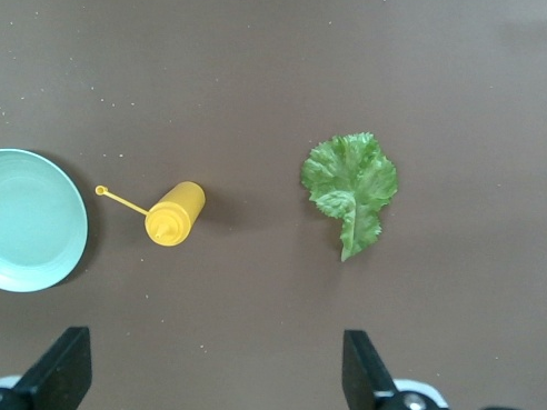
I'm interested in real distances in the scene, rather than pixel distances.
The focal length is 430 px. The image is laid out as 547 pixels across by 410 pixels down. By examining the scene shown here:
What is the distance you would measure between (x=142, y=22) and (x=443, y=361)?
622mm

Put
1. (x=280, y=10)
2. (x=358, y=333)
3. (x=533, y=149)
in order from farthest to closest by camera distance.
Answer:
(x=533, y=149) → (x=280, y=10) → (x=358, y=333)

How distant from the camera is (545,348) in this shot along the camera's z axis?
0.633m

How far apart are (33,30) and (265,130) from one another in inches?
12.97

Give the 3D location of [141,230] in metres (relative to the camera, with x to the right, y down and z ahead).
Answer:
(-0.183, 0.035, 0.589)

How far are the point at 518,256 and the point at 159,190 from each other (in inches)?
19.56

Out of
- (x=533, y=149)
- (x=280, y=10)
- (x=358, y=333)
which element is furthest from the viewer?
(x=533, y=149)

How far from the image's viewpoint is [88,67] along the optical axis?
1.777 ft

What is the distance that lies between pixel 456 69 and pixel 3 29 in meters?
0.589

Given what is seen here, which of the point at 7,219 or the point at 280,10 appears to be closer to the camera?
the point at 280,10

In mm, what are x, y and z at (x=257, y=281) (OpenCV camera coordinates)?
(-23, 107, 607)

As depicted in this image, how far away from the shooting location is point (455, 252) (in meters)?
0.603

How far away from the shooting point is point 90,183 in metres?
0.574

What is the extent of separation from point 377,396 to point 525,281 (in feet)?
1.940

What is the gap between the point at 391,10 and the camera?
53.6 centimetres

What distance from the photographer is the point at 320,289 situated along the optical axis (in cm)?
61.1

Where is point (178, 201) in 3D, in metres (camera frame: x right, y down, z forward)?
(-0.103, -0.004, 0.462)

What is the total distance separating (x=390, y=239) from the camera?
0.598 metres

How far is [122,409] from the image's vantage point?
2.115ft

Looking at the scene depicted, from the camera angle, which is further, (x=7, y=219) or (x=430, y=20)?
(x=7, y=219)

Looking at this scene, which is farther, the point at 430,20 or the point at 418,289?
the point at 418,289

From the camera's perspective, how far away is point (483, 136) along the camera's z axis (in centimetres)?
57.1

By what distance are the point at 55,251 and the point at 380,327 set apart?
1.537 ft
